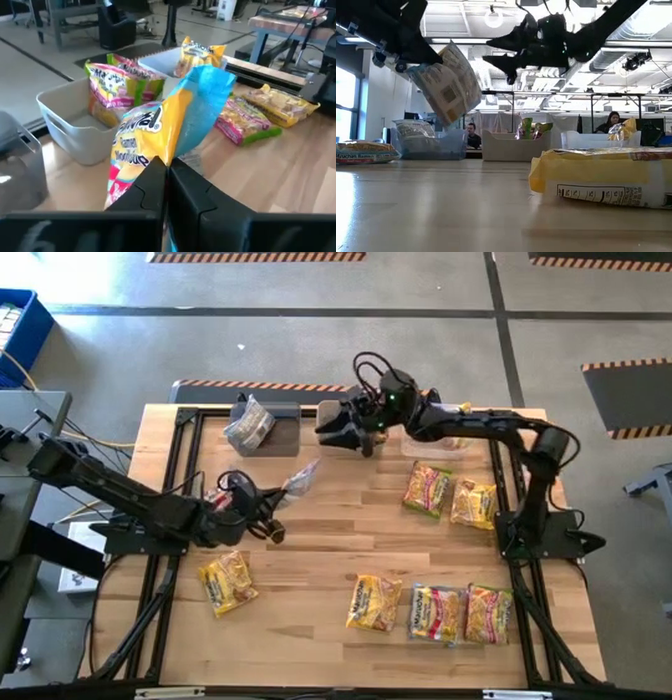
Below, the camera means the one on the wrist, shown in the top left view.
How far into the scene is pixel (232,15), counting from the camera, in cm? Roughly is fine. Its depth is about 525 cm.
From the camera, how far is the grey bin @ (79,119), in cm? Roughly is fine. Maybe 44 cm.
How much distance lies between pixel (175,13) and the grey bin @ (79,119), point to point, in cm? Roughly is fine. I get 359 cm.
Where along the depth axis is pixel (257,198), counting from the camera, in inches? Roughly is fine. Looks like 13 in.
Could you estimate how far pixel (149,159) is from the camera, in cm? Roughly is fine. It's 11 cm away.
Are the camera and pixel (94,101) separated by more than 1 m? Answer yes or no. no
